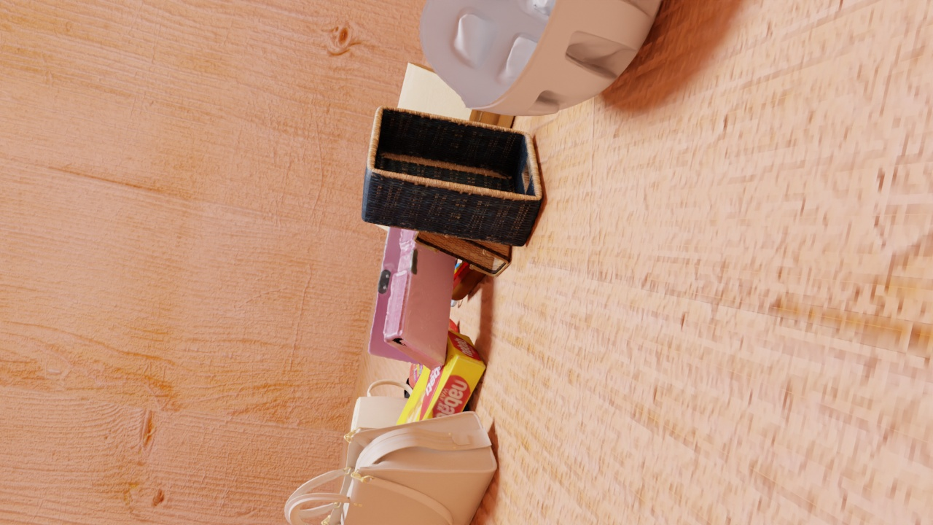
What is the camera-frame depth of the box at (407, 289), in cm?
86.9
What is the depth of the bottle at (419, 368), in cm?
103.3
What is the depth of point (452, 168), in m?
0.719
